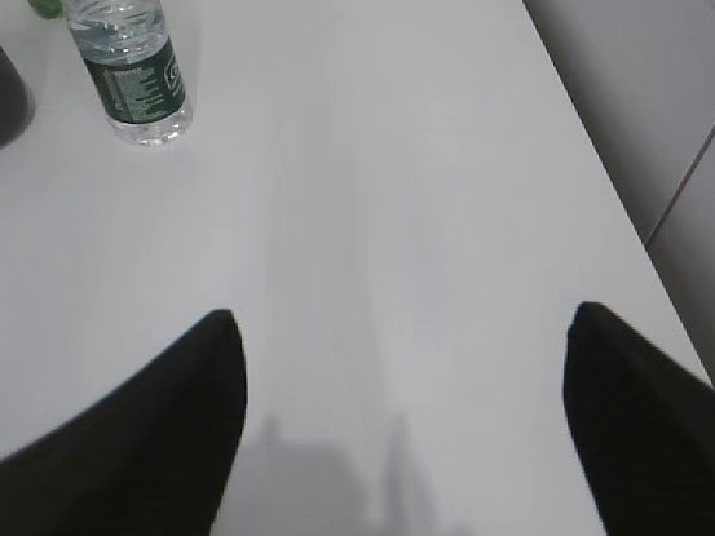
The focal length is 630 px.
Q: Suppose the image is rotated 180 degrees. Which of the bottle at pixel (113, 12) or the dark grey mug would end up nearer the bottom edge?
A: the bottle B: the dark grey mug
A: A
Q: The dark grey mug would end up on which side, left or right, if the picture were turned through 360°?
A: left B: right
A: A
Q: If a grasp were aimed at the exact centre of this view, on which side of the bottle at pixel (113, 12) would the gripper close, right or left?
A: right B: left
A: A
